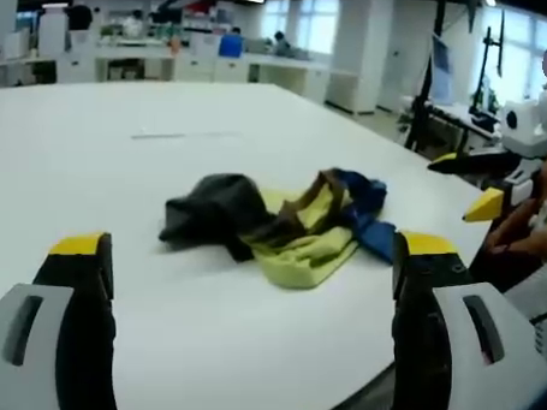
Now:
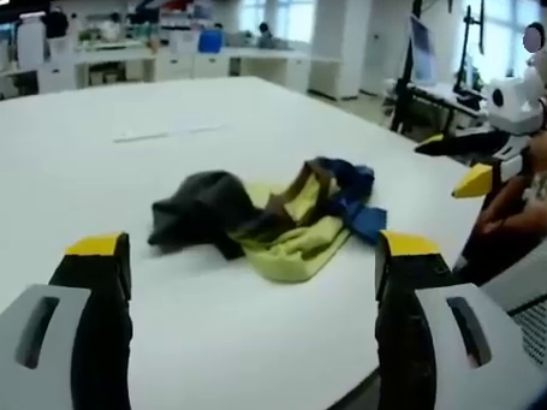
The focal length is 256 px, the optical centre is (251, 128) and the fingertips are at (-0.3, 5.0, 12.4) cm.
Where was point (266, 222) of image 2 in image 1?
[278, 228]
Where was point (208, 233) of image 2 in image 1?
[220, 234]
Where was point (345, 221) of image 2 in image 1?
[355, 233]
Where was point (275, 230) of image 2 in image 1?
[286, 236]
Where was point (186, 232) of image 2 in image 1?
[198, 231]
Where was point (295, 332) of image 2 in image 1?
[297, 337]
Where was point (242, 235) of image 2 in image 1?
[253, 238]
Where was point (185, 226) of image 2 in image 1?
[197, 225]
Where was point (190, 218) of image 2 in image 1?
[203, 218]
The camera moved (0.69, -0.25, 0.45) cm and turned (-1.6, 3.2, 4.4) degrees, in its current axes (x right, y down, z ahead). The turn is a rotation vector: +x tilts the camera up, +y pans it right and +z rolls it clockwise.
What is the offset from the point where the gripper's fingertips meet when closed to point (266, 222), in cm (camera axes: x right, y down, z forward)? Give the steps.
In image 1: (278, 228)
Lens distortion: small
Corrected for the turn = (278, 228) rotated by (1.6, -3.2, -4.4) degrees = (271, 218)
Shift in x = 271 - 266 = 5 px, too small to triangulate
Depth by eye: about 27.0 cm
Right of the camera: about 1.7 cm
Down from the camera: about 10.4 cm
Offset = (right, down, depth) - fingertips = (1.7, 10.4, 27.0) - (-0.3, 5.0, 12.4) = (2.0, 5.4, 14.6) cm
Is that point where the fingertips would close? no
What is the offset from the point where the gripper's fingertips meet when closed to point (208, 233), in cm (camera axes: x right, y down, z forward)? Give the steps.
In image 1: (220, 234)
Lens distortion: small
Corrected for the turn = (220, 234) rotated by (1.6, -3.2, -4.4) degrees = (214, 229)
Shift in x = 214 - 208 = 6 px, too small to triangulate
Depth by eye: about 28.3 cm
Right of the camera: about -5.1 cm
Down from the camera: about 12.5 cm
Offset = (right, down, depth) - fingertips = (-5.1, 12.5, 28.3) - (-0.3, 5.0, 12.4) = (-4.8, 7.5, 15.9) cm
Is that point where the fingertips would close? no
